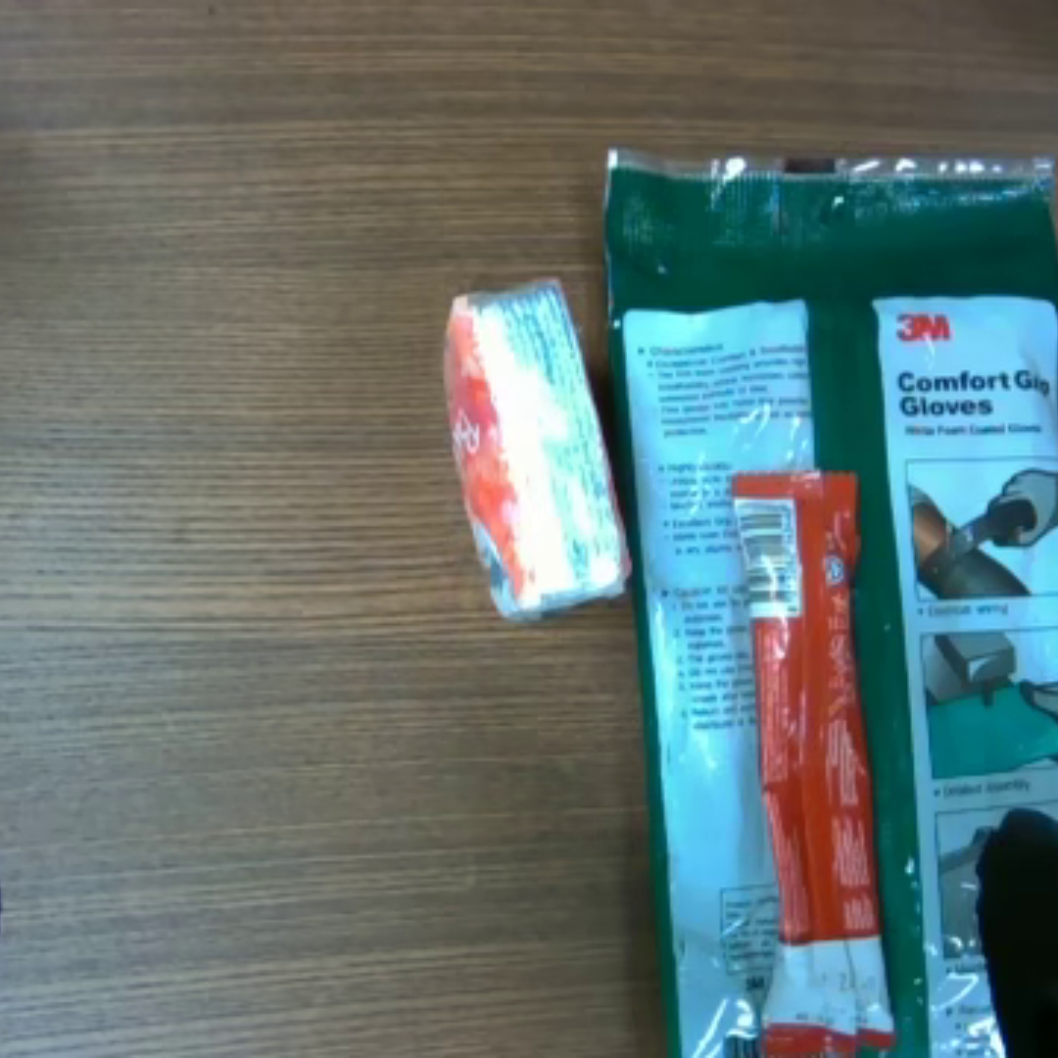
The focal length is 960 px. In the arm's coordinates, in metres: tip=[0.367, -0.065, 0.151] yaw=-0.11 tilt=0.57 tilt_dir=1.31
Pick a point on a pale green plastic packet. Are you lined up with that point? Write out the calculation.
Pale green plastic packet: at (839, 333)
Spot straight below the gripper: (430, 723)
Error right in the picture ≈ 0.111 m
Error up in the picture ≈ 0.107 m
Picture right, in the arm's axes = (cos(yaw), sin(yaw)) = (cos(-0.11), sin(-0.11)) = (0.994, -0.110)
Picture up, in the arm's axes = (-sin(yaw), cos(yaw)) = (0.110, 0.994)
Move = error right × picture right + error up × picture up = 0.111 × (0.994, -0.110) + 0.107 × (0.110, 0.994) = (0.122, 0.094) m
Goal = tip + move = (0.367, -0.065) + (0.122, 0.094) = (0.489, 0.029) m
Length of the move = √(0.122² + 0.094²) = 0.154 m
Lined up (within 0.02 m)? 0.154 ≥ 0.02, so no
